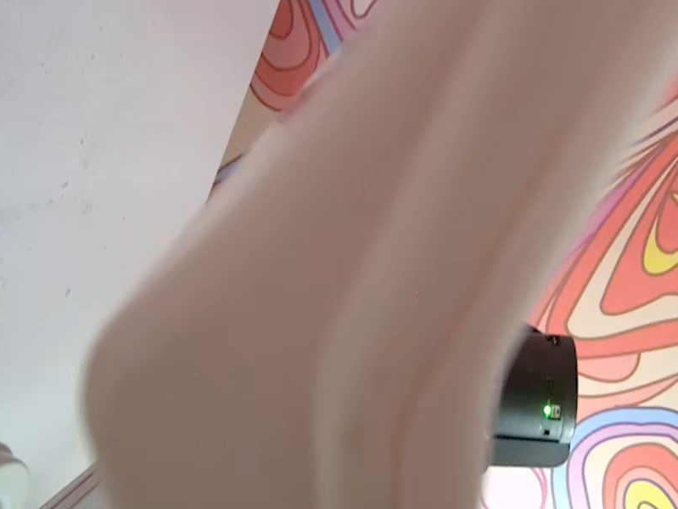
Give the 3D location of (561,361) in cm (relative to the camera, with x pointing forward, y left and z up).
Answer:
(31.8, -13.0, -5.8)

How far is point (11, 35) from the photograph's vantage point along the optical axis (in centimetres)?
31.6

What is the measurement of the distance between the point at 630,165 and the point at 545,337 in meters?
0.400

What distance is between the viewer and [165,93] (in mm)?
482

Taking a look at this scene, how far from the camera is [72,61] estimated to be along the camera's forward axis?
14.47 inches

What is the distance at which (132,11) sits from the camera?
39.8 centimetres

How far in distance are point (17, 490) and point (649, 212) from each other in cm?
65.3

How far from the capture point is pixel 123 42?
405mm

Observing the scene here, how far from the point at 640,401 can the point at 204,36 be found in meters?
0.613

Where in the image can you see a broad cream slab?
[371,299]

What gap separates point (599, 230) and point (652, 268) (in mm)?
76

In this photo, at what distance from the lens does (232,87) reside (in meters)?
0.596

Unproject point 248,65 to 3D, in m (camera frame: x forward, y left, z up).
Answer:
(0.607, 0.090, 0.182)

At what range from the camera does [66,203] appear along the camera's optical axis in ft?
1.384

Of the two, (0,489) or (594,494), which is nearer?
(0,489)

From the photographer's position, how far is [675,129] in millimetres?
622
